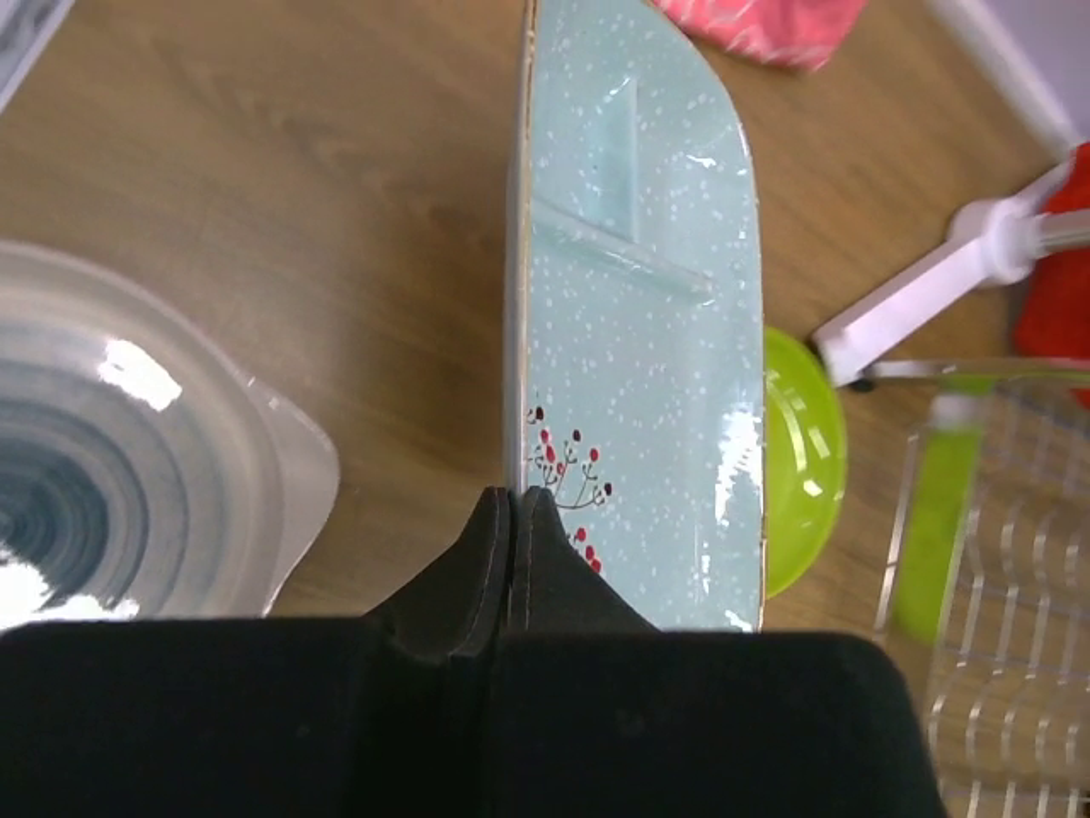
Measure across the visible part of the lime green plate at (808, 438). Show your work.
True size ≈ 12.5 cm
Edges: (805, 348), (805, 570)
Size in the image = 570 - 348 = 222 px
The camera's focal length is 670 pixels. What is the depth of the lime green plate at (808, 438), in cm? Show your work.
Distance from the camera = focal length · true size / size in the image = 670 · 12.5 / 222 = 37.7 cm
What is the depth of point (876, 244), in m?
0.422
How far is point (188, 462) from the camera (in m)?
0.246
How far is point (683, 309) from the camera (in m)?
0.245
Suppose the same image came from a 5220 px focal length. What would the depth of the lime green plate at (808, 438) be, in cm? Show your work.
Distance from the camera = focal length · true size / size in the image = 5220 · 12.5 / 222 = 293.9 cm
